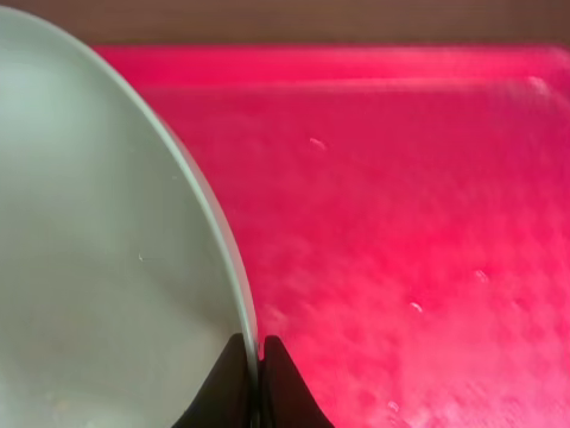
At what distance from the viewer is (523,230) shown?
23.2 cm

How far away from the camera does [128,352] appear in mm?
109

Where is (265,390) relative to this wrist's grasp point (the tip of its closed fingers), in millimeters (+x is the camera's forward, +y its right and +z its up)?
(-24, 4, 2)

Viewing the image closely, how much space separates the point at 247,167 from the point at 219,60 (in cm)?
6.1

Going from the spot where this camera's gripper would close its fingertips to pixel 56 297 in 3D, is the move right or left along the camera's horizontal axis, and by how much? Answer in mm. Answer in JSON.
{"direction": "left", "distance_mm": 62}

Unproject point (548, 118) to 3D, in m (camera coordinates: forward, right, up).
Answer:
(0.248, 0.161, 0.059)

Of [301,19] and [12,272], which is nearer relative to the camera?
[12,272]

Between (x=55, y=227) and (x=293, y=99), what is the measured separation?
0.505 feet

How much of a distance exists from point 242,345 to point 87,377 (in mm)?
64

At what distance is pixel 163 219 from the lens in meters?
0.098

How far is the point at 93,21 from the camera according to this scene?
217 mm

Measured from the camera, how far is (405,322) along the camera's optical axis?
211 millimetres

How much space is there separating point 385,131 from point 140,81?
0.143m

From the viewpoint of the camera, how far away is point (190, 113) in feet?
0.699

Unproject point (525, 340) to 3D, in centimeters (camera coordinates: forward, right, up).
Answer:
(22.0, 13.1, -6.9)

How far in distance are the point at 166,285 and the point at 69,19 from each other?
0.651 ft

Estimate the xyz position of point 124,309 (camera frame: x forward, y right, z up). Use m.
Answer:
(0.107, -0.046, -0.028)

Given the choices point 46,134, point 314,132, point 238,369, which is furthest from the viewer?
point 314,132

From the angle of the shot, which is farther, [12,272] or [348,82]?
[348,82]

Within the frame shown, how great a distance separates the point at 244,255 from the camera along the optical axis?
20.3 centimetres

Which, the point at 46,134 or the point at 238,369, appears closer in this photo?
the point at 238,369

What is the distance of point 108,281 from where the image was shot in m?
0.107

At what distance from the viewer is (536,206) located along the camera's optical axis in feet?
0.774

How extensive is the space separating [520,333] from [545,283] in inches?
1.29

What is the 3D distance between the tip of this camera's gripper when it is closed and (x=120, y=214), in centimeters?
5.1

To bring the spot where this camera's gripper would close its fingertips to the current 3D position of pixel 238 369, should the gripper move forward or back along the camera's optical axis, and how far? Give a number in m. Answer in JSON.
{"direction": "back", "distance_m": 0.021}

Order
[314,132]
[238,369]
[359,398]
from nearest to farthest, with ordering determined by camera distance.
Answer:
[238,369]
[359,398]
[314,132]
